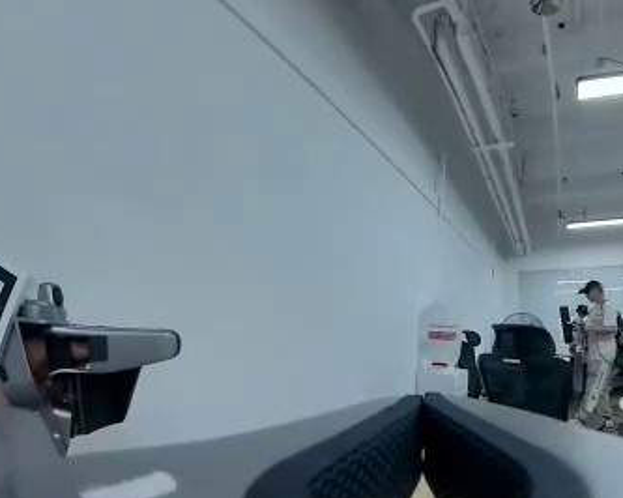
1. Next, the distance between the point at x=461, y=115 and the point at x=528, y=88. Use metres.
1.349m
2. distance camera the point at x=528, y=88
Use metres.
2.167m
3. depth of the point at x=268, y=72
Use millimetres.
1095mm
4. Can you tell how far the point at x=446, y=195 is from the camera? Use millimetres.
2394mm
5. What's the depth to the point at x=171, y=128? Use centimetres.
84.2cm
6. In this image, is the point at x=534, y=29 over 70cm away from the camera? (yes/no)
yes
